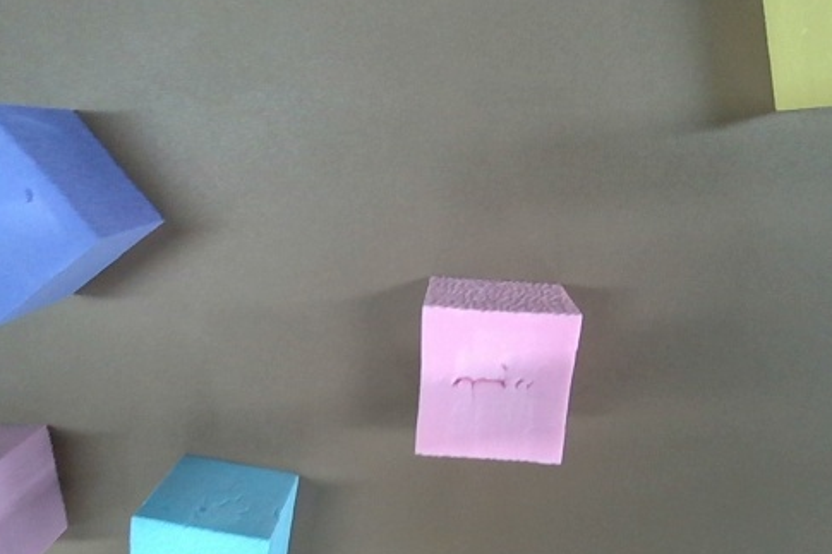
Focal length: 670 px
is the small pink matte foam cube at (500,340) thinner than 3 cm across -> nope
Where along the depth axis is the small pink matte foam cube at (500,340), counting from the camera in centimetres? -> Depth: 25.6 cm.
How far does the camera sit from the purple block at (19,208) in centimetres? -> About 24.2 cm from the camera.
